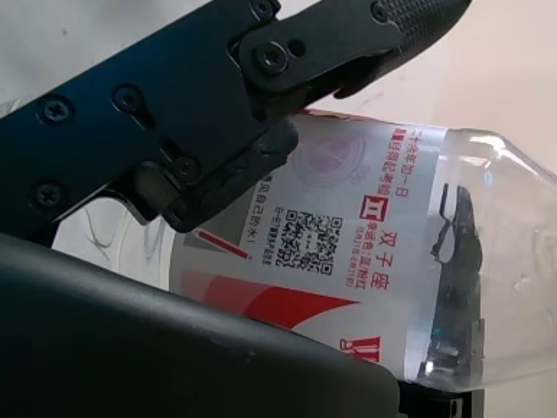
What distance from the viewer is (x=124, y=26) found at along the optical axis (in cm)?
33.2

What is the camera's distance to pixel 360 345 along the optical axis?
97 millimetres

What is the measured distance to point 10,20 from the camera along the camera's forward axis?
0.905 ft

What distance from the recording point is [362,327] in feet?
0.32

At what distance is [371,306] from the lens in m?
0.10

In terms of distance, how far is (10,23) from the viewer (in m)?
0.28

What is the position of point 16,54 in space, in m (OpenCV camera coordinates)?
(-0.118, -0.071, 0.280)

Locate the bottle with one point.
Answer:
(523,241)

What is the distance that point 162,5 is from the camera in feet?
1.16

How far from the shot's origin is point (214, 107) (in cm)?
8.6
